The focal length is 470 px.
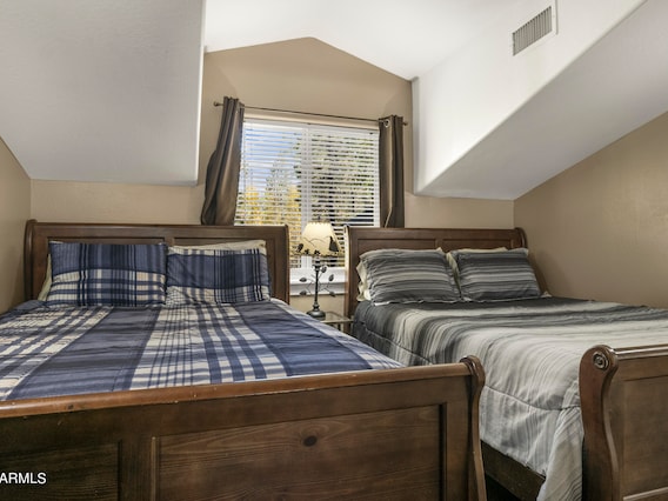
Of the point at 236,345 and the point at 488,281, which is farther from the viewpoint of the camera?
the point at 488,281

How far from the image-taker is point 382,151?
3.51 m

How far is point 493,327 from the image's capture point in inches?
84.2

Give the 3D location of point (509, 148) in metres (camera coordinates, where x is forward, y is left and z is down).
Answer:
(3.14, -1.17, -0.68)

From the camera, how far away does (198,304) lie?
2574 millimetres

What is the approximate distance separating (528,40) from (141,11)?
1.98 m

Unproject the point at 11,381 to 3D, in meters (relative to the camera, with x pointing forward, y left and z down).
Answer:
(1.12, 0.75, 0.31)

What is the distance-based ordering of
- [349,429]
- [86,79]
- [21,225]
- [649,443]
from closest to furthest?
[349,429]
[649,443]
[86,79]
[21,225]

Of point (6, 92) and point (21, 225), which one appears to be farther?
point (21, 225)

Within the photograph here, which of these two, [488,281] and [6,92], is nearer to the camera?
[6,92]

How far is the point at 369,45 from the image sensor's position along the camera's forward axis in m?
3.29

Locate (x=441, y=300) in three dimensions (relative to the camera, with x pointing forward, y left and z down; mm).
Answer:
(3017, -686, 319)

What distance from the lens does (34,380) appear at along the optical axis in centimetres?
113

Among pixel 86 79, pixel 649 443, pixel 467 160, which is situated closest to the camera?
pixel 649 443

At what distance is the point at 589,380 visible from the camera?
51.9 inches

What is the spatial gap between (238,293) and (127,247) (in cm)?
66

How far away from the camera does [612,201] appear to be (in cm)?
313

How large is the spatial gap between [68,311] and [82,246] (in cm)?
44

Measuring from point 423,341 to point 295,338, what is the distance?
3.07 ft

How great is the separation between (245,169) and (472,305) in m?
1.76

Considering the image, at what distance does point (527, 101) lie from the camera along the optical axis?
2655 millimetres

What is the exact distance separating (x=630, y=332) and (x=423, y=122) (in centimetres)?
213

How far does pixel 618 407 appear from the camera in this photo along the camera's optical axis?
1356 mm
